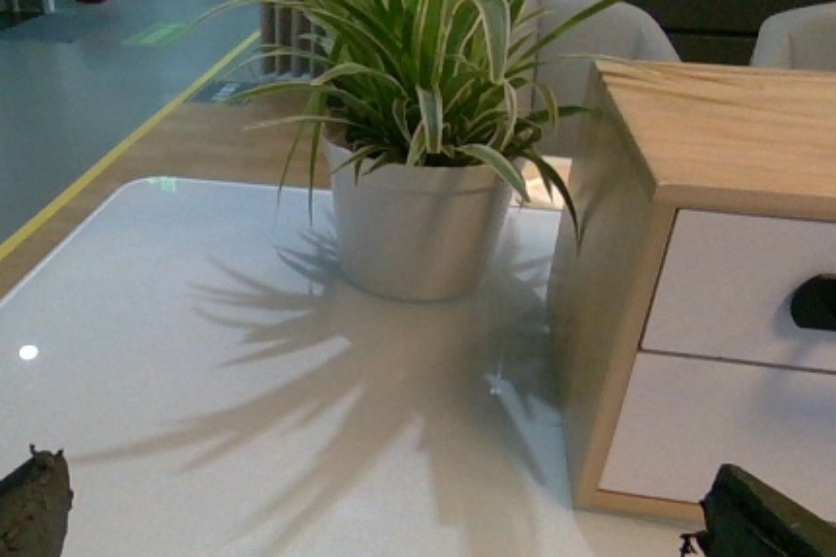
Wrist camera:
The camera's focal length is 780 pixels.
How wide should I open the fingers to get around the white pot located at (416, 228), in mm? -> Approximately 135 millimeters.
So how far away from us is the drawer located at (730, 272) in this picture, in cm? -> Approximately 36.3 centimeters.
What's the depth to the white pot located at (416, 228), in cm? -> Approximately 62.0 centimeters.
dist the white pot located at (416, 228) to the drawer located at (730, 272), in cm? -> Approximately 28.6 centimeters.
